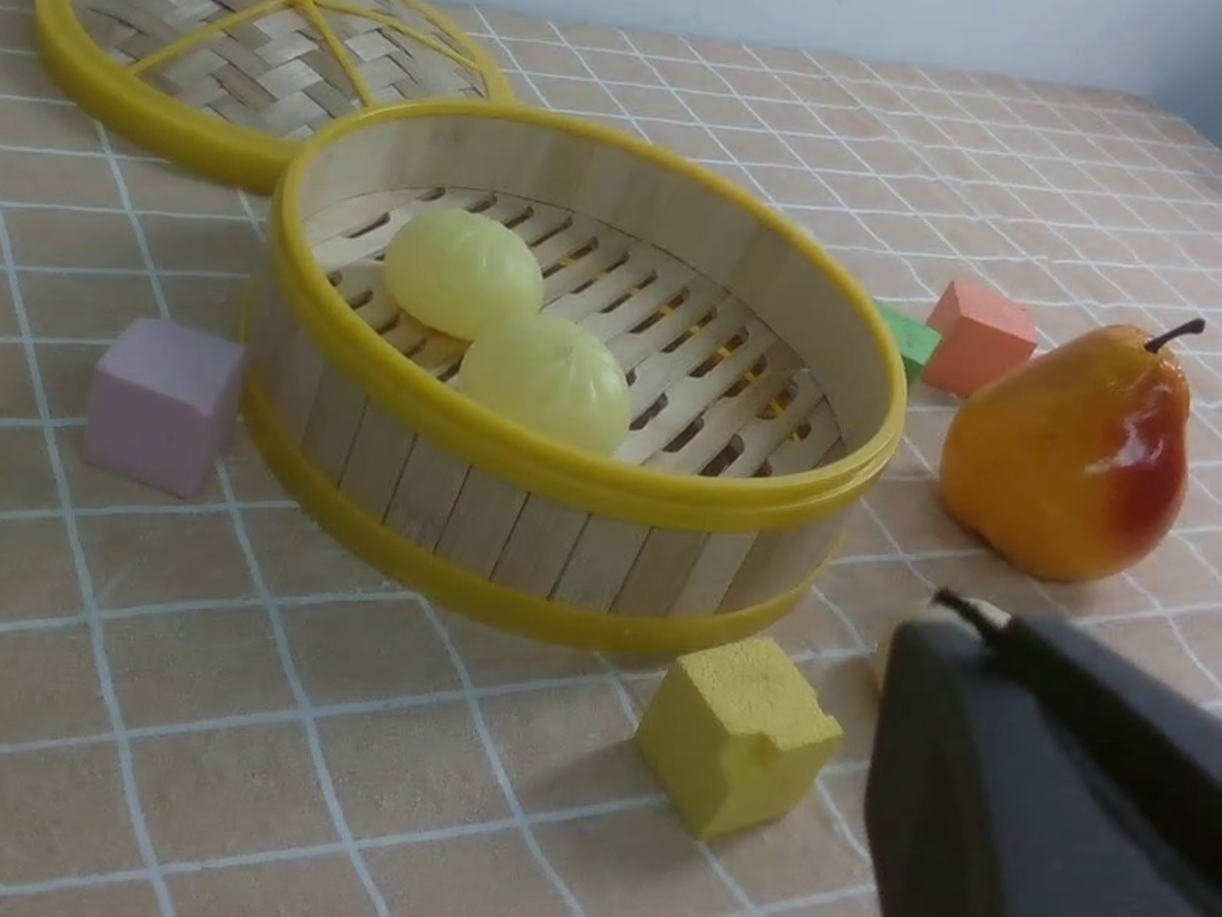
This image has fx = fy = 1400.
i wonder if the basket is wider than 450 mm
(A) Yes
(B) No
(B)
